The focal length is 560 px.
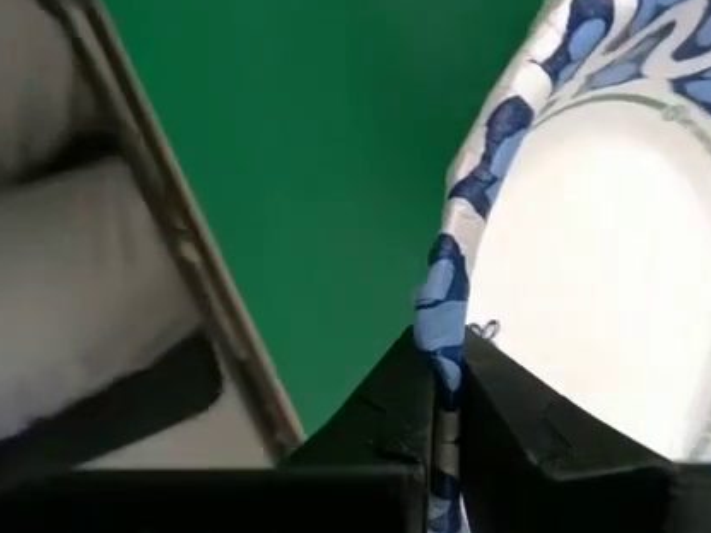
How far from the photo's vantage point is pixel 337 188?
0.807 feet

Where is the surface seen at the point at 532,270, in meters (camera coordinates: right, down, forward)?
(0.049, 0.001, 0.151)

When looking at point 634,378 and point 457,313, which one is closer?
point 457,313

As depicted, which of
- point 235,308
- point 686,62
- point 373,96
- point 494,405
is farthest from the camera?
point 235,308

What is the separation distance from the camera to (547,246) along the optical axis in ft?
0.497

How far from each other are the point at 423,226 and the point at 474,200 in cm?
15.4

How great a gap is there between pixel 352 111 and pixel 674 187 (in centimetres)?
12.9

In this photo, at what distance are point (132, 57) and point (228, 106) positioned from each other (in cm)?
4.9

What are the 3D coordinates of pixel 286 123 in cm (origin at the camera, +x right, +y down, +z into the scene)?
(-3.0, -6.2, 24.5)

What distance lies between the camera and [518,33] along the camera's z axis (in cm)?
20.9

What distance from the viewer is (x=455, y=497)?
0.089 m

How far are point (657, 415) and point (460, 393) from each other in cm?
12.5

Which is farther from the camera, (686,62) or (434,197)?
(434,197)

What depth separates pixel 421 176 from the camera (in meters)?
0.234

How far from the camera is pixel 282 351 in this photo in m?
0.274

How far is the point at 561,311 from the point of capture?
0.515 ft

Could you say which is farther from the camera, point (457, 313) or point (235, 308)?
point (235, 308)

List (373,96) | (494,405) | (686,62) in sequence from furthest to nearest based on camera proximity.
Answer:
(373,96)
(686,62)
(494,405)

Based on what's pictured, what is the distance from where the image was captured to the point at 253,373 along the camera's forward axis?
30.5cm

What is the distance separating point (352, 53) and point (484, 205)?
164 mm

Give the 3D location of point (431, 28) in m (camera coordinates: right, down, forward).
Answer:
(0.031, -0.095, 0.219)

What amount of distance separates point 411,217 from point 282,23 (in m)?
0.098

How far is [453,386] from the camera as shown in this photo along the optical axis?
88 mm
